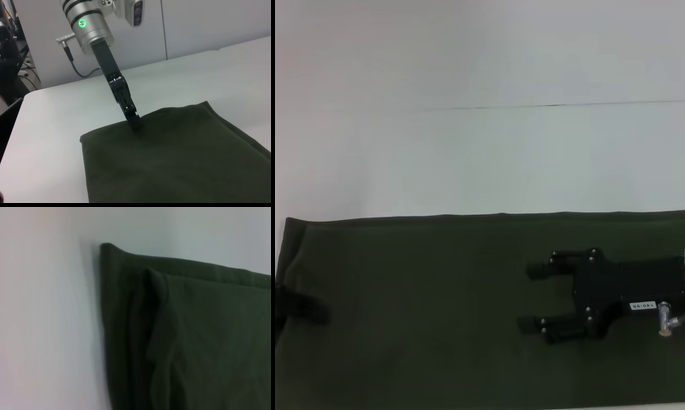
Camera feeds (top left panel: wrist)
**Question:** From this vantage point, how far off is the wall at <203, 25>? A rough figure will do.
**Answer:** 823 mm

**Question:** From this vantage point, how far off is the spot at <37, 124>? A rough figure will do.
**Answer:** 545 mm

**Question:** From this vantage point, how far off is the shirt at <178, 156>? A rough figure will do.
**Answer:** 369 mm

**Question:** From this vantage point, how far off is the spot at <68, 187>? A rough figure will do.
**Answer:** 353 mm

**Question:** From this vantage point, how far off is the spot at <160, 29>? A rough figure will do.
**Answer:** 795 mm

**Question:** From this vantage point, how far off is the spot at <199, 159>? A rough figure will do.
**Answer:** 357 mm

